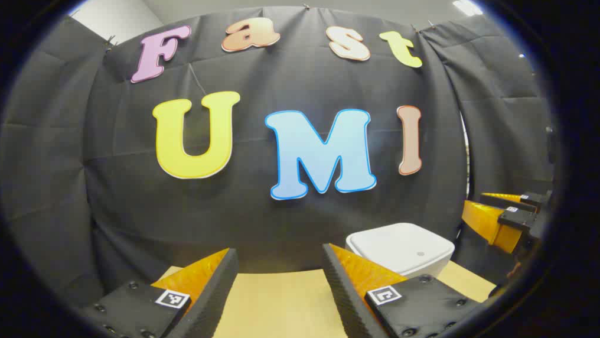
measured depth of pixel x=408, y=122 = 25.1 inches.
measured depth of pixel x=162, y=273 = 22.0 inches.
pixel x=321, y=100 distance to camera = 24.6 inches.
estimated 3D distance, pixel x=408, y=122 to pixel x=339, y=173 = 14.7 inches.
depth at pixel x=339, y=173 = 24.4 inches.
